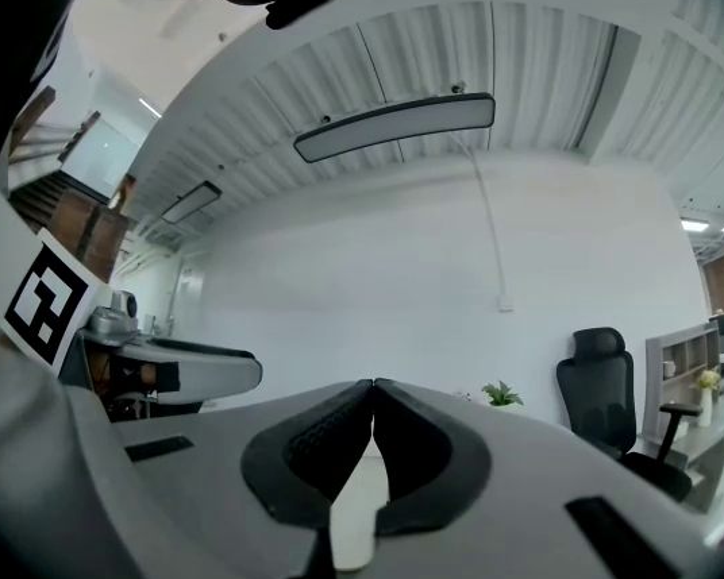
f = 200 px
Q1. Estimate how far from the lens pixel (505, 230) is.
A1. ~1.030 meters

Q2. What depth does the camera see pixel (381, 276) at?
A2. ~1.259 meters

Q3. Camera distance of pixel (299, 386)?
A3. ~1.273 meters

Q4. In terms of distance to the camera, which is greater: pixel (428, 284) or pixel (192, 219)?
A4. Pixel (192, 219)

Q5. Could you estimate how far pixel (419, 259) is from the camera?
A5. ~1.193 meters

Q6. Please tell me the depth of pixel (508, 116) as seen from the camera.
A6. ~0.905 meters

Q7. Compute the norm of the vector from pixel (505, 230) to pixel (299, 386).
A7. ~1.657 meters

